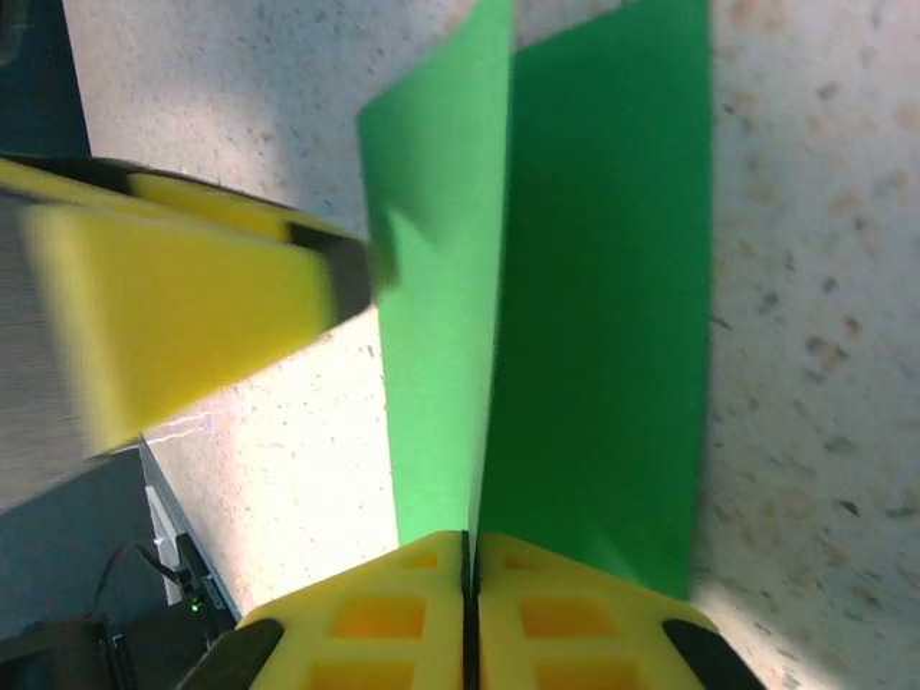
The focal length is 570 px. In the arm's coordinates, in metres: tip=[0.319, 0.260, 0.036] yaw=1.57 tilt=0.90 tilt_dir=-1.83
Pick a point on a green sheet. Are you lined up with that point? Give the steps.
Green sheet: pixel (592, 423)
Where the gripper would land if lowered vertically: (571, 508)
Error right in the picture ≈ 0.003 m
Error up in the picture ≈ 0.019 m
Picture right, in the arm's axes = (cos(yaw), sin(yaw)) = (cos(1.57), sin(1.57)) = (0.001, 1.000)
Picture up, in the arm's axes = (-sin(yaw), cos(yaw)) = (-1.000, 0.001)
Move = error right * picture right + error up * picture up = 0.003 * (0.001, 1.000) + 0.019 * (-1.000, 0.001) = (-0.019, 0.003) m
Goal = tip + move = (0.319, 0.260) + (-0.019, 0.003) = (0.300, 0.263) m
Length of the move = sqrt((-0.019)^2 + 0.003^2) = 0.019 m
Lined up (within 0.02 m)? 0.019 < 0.02, so yes
